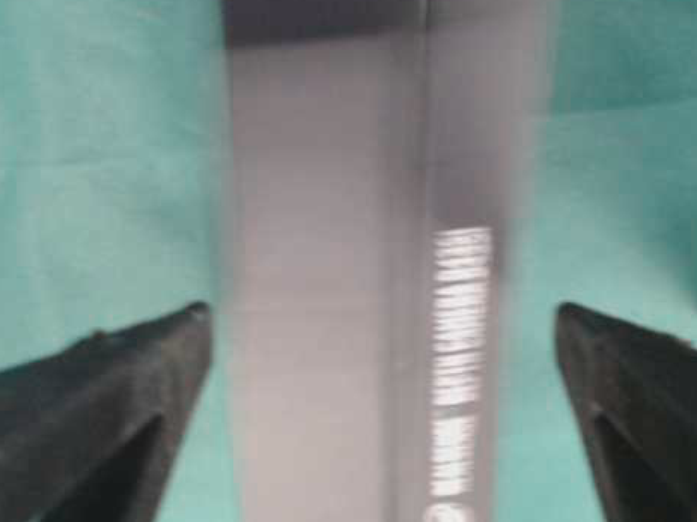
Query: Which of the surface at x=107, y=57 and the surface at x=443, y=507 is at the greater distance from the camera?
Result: the surface at x=107, y=57
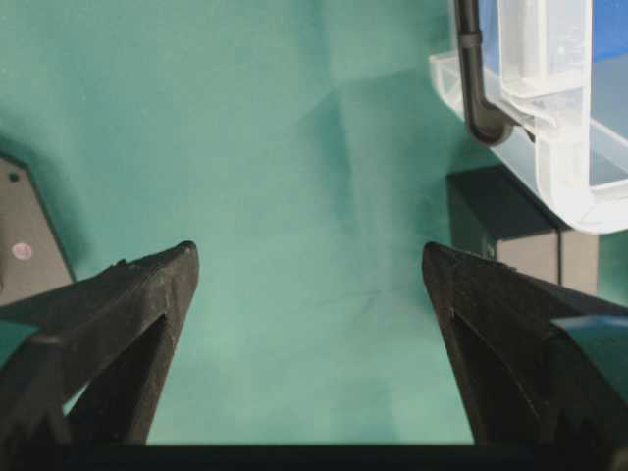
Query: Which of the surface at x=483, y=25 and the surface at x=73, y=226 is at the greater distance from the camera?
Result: the surface at x=73, y=226
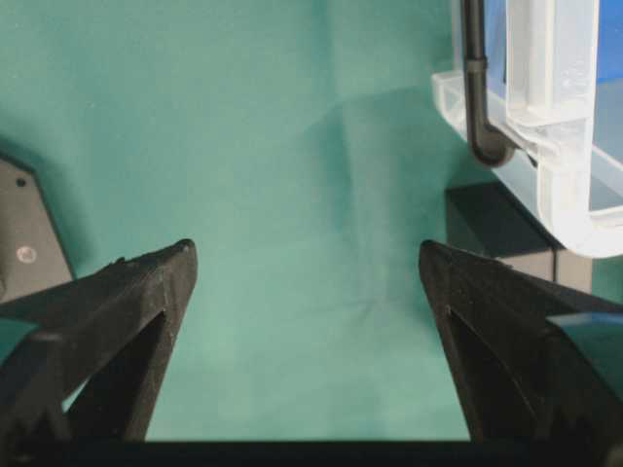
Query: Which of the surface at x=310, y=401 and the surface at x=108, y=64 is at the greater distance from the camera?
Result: the surface at x=310, y=401
